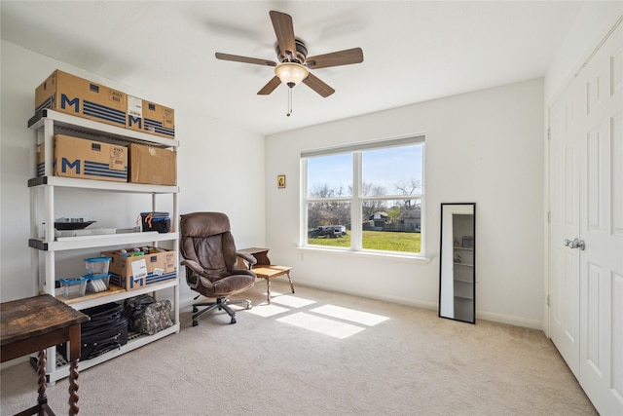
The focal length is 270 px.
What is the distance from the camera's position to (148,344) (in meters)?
2.47

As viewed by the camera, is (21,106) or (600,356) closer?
(600,356)

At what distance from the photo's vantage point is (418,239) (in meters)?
3.53

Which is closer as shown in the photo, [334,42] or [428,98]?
[334,42]

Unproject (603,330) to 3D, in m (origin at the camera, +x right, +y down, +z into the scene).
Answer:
(1.69, 0.71, 1.59)

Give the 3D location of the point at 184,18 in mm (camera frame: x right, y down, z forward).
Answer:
(-887, -1319, 1915)

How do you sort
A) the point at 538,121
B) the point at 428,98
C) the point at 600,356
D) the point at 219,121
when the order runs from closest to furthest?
the point at 600,356, the point at 538,121, the point at 428,98, the point at 219,121

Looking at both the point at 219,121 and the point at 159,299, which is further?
the point at 219,121

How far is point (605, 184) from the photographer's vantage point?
5.12 feet

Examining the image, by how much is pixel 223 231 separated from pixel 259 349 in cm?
167

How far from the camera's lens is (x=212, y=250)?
3457 mm

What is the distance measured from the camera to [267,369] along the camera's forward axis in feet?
6.86

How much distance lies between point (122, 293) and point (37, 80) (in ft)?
6.39

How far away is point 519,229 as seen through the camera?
9.47 feet

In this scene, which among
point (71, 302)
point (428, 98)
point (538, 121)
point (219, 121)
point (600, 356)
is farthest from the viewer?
point (219, 121)

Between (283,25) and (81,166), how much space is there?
1.80 m

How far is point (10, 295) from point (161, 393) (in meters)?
1.51

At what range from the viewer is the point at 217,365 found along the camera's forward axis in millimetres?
2141

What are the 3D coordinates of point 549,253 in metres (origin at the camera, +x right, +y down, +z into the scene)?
(2.26, 0.44, 2.61)

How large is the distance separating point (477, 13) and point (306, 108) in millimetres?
2098

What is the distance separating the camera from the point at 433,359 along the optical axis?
2.22 meters

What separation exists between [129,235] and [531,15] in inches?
137

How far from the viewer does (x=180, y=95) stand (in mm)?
3199
